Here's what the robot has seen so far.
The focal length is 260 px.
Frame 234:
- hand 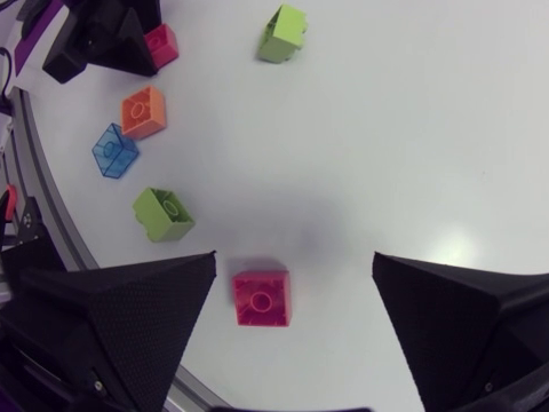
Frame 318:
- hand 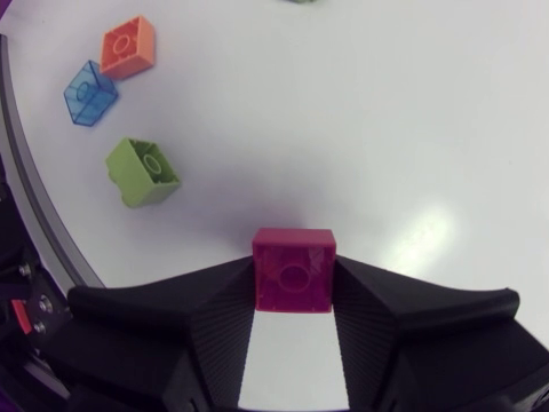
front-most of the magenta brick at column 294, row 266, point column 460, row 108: The magenta brick at column 294, row 266.
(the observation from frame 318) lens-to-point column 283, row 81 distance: 131 millimeters.
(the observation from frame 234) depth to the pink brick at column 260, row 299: 153 millimeters.
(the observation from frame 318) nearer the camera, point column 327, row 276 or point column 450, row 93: Point column 327, row 276.
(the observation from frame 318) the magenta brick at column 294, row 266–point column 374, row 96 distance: 100 millimeters.
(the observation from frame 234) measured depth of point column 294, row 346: 164 millimeters.
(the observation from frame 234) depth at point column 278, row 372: 166 millimeters.
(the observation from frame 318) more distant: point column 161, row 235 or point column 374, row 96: Point column 161, row 235.
